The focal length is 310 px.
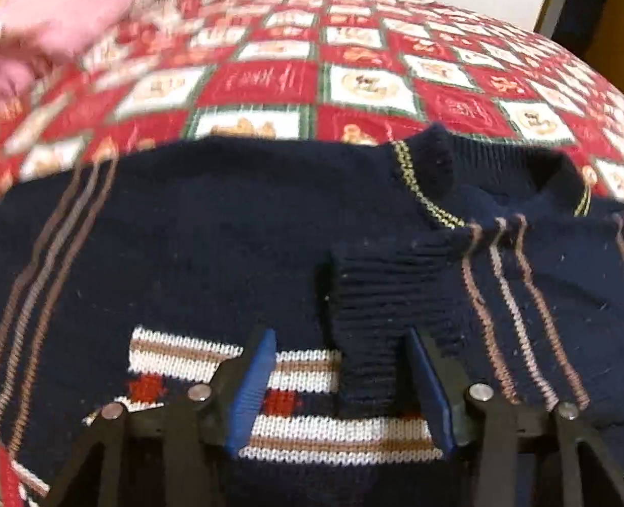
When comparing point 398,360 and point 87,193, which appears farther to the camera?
point 87,193

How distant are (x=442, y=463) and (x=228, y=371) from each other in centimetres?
7.8

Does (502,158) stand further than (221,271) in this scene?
Yes

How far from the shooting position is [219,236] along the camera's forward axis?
14.3 centimetres

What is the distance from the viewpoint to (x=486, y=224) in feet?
0.445

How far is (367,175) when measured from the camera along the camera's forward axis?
17.0 centimetres

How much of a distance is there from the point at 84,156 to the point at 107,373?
189mm

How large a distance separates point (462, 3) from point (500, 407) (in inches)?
86.09

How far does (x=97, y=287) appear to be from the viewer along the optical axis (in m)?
0.126

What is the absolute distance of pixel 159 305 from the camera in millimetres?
122

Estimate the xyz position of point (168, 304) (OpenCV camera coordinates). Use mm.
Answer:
(-62, 22, 122)

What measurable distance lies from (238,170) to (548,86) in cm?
50.3

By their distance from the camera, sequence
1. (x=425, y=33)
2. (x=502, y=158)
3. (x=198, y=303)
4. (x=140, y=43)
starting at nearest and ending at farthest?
(x=198, y=303), (x=502, y=158), (x=140, y=43), (x=425, y=33)

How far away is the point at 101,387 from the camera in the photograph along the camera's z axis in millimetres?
97

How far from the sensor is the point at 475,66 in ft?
1.105

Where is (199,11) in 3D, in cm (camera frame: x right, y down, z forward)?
(-25.0, -50.4, 47.3)

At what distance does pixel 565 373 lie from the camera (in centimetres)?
10.0

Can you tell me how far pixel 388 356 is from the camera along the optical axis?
0.105m

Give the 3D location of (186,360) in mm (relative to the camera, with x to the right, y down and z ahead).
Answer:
(-49, 41, 108)

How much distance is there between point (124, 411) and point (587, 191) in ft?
0.952

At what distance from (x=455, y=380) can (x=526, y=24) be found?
2445 millimetres

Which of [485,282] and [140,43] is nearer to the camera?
[485,282]

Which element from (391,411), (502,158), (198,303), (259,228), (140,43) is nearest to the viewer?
(391,411)
